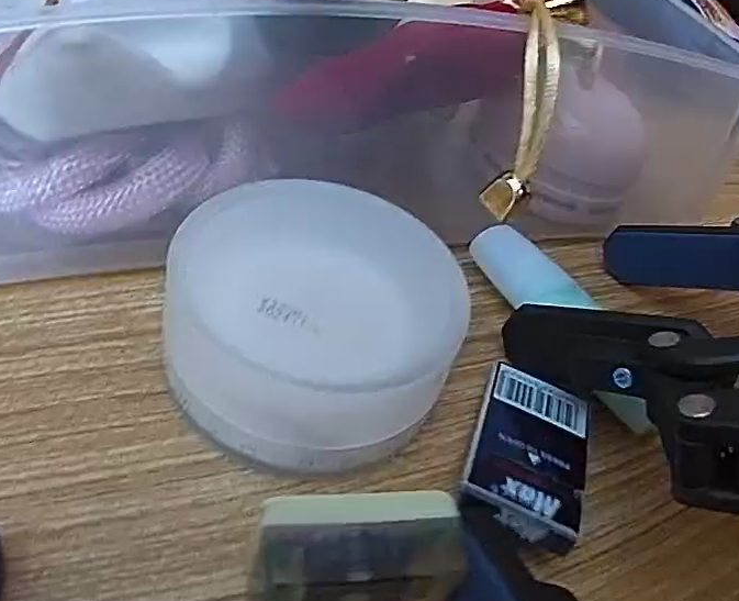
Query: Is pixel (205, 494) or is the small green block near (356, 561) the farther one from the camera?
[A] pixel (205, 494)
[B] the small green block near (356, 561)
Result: A
